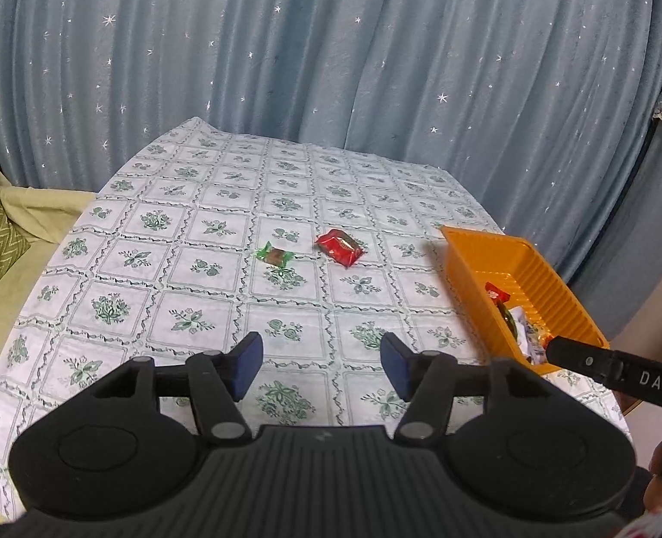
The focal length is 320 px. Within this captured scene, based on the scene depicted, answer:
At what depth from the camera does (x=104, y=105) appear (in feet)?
2.15

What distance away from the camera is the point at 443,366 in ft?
0.30

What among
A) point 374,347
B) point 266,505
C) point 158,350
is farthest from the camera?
point 374,347

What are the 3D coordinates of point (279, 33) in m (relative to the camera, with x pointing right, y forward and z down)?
(-0.131, 0.672, -0.614)

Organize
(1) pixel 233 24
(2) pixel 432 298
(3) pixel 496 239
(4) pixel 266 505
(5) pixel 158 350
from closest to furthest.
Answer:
(4) pixel 266 505
(5) pixel 158 350
(2) pixel 432 298
(3) pixel 496 239
(1) pixel 233 24

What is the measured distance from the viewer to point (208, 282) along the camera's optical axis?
36.9 cm

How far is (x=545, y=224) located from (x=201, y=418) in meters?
1.52

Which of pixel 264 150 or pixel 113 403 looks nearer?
pixel 113 403

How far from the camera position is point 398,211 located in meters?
0.61

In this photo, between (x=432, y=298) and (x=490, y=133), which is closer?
(x=432, y=298)

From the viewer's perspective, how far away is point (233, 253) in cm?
42.0

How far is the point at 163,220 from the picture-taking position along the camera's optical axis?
434 millimetres

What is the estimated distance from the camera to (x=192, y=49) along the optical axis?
2.099 ft

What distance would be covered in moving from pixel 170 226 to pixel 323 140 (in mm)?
546

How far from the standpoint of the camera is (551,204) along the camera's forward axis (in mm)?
1143

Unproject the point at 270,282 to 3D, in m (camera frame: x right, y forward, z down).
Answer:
(-0.074, 0.395, 0.017)

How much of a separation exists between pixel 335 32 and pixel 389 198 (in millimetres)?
447

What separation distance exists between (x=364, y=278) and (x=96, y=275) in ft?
1.18

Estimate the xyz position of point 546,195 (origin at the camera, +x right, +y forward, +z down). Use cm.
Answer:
(91.9, 112.3, -30.3)

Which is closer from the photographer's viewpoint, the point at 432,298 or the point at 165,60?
the point at 432,298

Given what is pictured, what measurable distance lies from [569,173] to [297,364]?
1.37m

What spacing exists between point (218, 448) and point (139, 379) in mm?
38

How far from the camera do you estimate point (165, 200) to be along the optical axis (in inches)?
18.46
